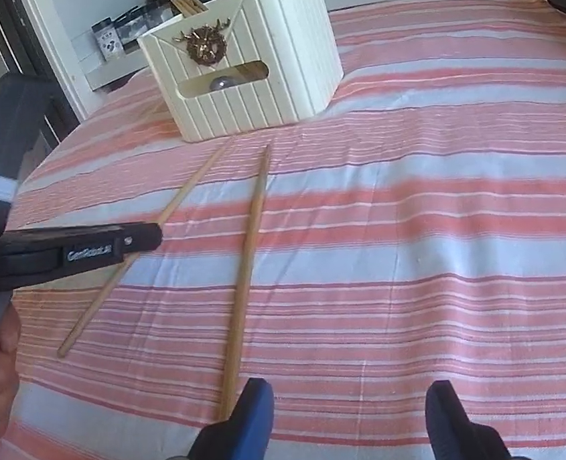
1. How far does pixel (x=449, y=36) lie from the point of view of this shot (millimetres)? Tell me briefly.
The z-distance from the camera to pixel (x=449, y=36) is 437 mm.
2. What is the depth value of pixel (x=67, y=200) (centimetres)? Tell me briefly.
Along the camera's viewing axis, pixel (x=67, y=200) is 42.9 cm out.
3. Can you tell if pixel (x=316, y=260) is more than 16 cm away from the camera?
Yep.
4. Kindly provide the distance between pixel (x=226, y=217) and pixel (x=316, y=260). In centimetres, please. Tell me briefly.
Taking depth into account, pixel (x=226, y=217) and pixel (x=316, y=260) are 8.7 cm apart.
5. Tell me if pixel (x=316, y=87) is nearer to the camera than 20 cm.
Nope.
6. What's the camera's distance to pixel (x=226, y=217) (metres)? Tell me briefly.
Pixel (x=226, y=217) appears at a camera distance of 0.282 m.
